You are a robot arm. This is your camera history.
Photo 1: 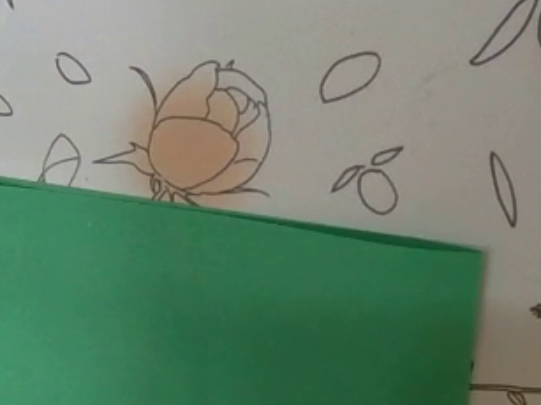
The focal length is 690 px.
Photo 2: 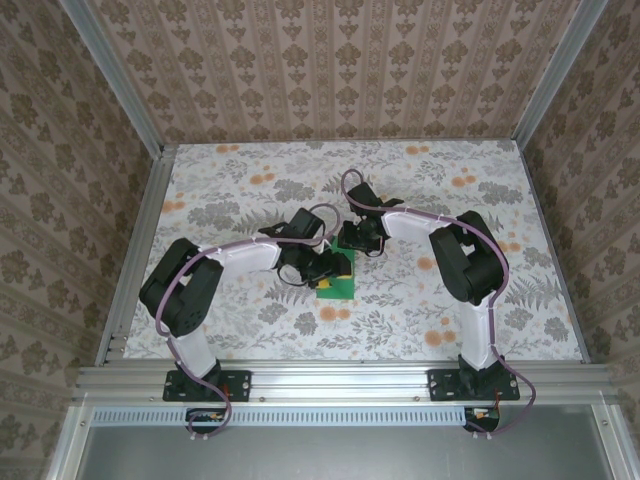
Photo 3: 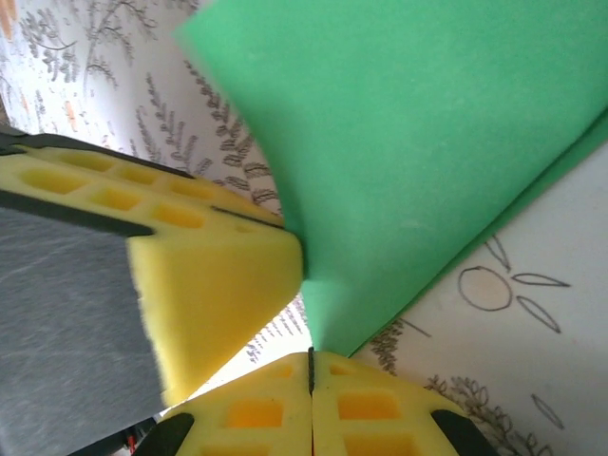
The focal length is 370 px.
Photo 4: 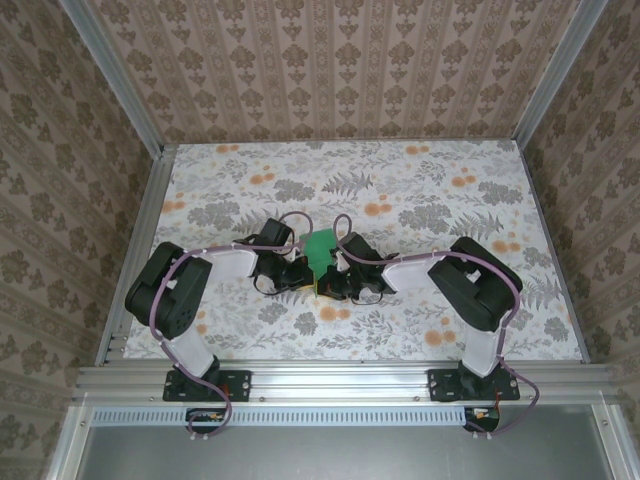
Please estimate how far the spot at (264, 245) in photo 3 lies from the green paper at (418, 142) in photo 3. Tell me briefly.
~3.6 cm
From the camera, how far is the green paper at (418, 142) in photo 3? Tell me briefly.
6.1 cm or so.
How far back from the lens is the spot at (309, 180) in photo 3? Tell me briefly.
About 8.2 cm from the camera.
